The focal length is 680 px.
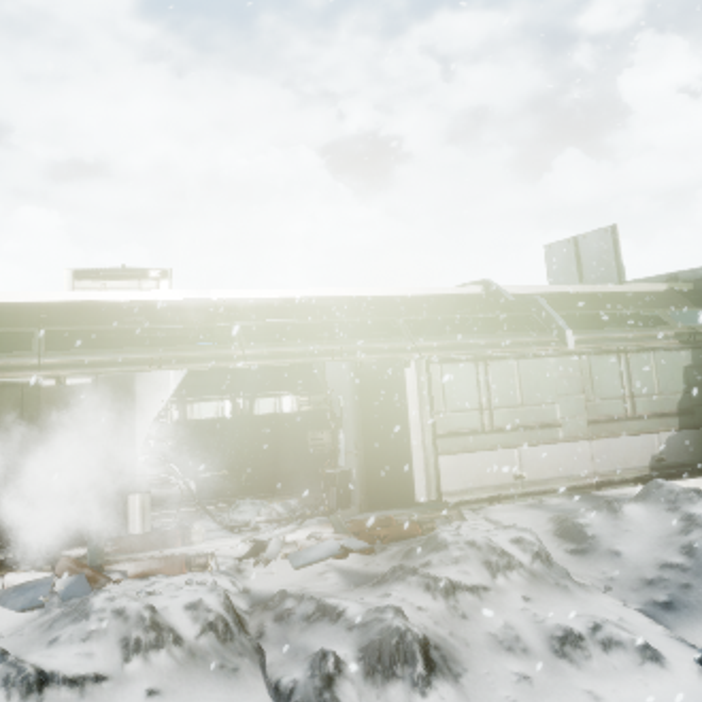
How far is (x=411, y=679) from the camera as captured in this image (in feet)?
25.3

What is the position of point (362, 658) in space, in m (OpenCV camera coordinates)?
(0.07, 3.24, 7.82)

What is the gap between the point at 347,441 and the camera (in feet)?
41.1

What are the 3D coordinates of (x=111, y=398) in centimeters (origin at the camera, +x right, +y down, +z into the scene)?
(-394, 77, 1099)

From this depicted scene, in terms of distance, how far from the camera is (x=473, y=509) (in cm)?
1379

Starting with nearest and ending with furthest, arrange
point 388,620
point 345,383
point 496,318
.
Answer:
point 388,620
point 345,383
point 496,318

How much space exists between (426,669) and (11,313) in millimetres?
9878

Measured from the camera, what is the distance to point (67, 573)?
9.84 m

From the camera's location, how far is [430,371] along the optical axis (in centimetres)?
1367

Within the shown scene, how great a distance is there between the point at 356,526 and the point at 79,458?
4.72 meters

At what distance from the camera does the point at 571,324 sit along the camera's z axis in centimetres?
2235

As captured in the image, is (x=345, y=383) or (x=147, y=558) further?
(x=345, y=383)

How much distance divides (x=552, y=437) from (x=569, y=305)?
4756mm

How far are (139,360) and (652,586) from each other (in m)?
8.64

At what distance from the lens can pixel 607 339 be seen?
16.1 m

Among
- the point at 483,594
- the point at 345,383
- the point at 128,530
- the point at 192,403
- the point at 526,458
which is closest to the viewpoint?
the point at 483,594

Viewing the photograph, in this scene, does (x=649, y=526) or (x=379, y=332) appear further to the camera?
(x=379, y=332)

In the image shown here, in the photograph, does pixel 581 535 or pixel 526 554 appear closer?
pixel 526 554

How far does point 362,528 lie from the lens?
470 inches

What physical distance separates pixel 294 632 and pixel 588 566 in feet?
17.1

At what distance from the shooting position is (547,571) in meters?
10.4

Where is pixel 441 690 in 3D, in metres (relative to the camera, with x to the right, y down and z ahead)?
(0.89, 3.51, 7.80)

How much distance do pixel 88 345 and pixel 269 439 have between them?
6318 millimetres
